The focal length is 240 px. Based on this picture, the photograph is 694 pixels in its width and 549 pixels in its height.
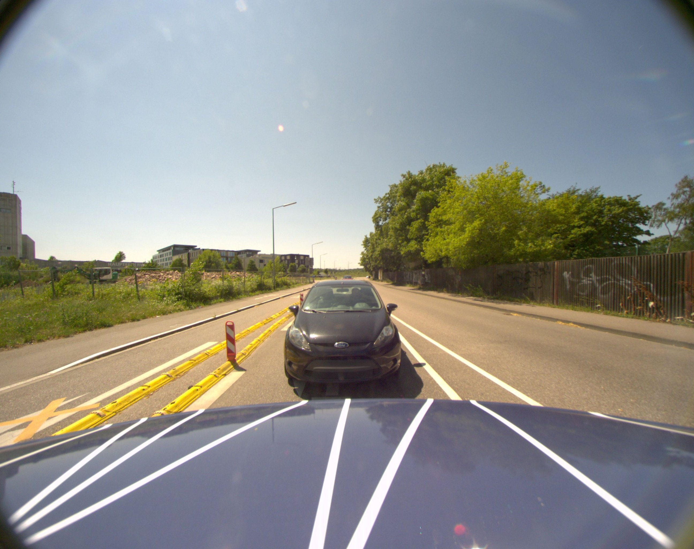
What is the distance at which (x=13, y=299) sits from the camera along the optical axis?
13999 mm

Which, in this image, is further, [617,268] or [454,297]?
[454,297]

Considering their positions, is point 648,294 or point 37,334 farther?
point 648,294

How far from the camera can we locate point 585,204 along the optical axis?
4761 cm

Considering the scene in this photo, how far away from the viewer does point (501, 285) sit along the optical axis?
14.4 m

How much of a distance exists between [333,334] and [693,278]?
1046 centimetres

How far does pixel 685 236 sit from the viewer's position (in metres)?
45.2

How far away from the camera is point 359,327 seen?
348 centimetres

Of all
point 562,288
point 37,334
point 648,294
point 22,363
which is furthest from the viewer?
point 562,288

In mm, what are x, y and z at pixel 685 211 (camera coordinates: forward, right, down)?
(46187, 63975, -12323)

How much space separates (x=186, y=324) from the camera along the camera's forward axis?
8495mm

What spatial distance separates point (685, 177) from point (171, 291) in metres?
80.9

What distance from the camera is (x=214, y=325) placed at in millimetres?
8649

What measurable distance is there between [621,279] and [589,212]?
5191 cm

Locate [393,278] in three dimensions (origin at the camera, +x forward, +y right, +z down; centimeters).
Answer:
(4246, 789, 27)

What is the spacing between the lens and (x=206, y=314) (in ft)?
35.4

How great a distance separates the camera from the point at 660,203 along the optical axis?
4942 cm

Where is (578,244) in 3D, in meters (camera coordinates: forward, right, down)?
(46.31, 43.65, -6.22)

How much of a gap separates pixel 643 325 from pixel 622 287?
1.53 meters

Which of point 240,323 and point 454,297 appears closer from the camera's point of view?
point 240,323

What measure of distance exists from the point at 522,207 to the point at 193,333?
18.7 metres

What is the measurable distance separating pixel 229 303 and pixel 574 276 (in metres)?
17.1

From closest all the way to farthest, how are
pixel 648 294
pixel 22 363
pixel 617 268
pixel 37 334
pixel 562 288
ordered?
1. pixel 22 363
2. pixel 37 334
3. pixel 648 294
4. pixel 617 268
5. pixel 562 288
